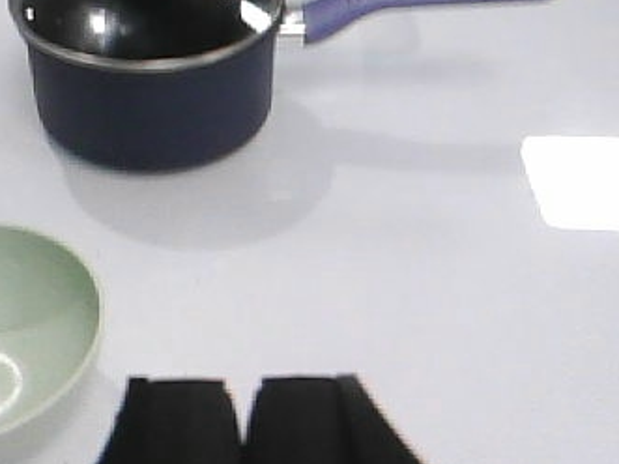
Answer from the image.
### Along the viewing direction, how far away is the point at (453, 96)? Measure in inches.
The camera is 26.5 in from the point at (453, 96).

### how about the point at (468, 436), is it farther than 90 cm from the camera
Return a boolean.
false

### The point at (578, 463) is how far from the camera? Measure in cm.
45.8 cm, roughly.

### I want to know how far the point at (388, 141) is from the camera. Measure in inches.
Estimated at 24.8 in.

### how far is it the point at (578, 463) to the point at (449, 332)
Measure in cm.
Straight line: 9.2 cm.

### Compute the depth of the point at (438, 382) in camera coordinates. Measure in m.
0.484 m.

